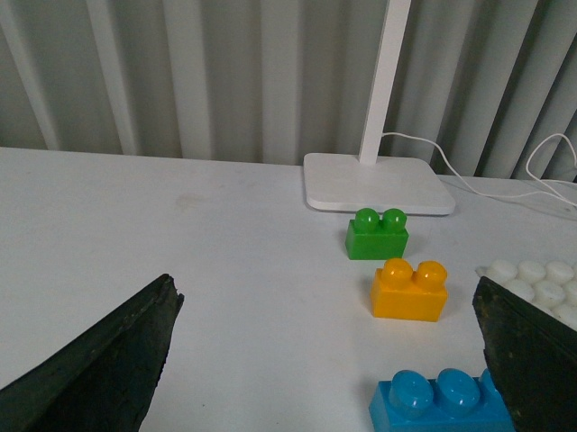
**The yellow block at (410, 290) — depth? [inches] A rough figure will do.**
Depth: 13 in.

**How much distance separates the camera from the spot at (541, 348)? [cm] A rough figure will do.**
I'd say 8 cm.

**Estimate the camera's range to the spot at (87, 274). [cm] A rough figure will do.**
About 39 cm from the camera.

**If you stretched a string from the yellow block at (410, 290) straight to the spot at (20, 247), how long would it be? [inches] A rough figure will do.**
That's roughly 17 in.

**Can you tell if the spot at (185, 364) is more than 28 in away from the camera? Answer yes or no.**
No.

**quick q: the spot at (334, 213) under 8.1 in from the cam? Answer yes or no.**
No.

